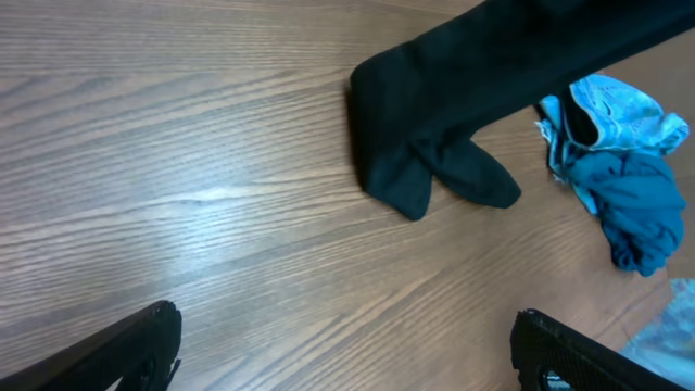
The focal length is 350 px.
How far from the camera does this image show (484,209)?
52.7cm

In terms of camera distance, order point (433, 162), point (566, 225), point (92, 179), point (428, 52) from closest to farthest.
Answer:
point (92, 179) < point (428, 52) < point (433, 162) < point (566, 225)

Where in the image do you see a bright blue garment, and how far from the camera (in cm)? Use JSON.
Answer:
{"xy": [636, 206], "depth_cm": 62.2}

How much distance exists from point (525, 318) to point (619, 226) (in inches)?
28.29

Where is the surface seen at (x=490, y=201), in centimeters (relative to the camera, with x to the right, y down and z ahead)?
(20.8, 0.8, 51.8)

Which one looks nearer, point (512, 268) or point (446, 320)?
point (446, 320)

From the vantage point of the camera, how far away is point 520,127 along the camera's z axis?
605 mm

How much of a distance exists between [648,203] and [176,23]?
0.79 metres

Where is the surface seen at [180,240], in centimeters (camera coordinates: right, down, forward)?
(-15.5, 4.1, 32.5)

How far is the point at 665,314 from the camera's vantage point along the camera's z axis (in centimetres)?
81.0

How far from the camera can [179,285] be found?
1.046 ft

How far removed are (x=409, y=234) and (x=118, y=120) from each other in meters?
0.34

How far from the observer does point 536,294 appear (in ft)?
1.81

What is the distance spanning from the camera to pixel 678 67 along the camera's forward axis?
2.301ft

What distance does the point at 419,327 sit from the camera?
0.44 m

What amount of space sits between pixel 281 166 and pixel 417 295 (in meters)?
0.23

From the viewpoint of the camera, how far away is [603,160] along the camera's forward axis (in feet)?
1.98

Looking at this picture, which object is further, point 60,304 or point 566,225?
point 566,225
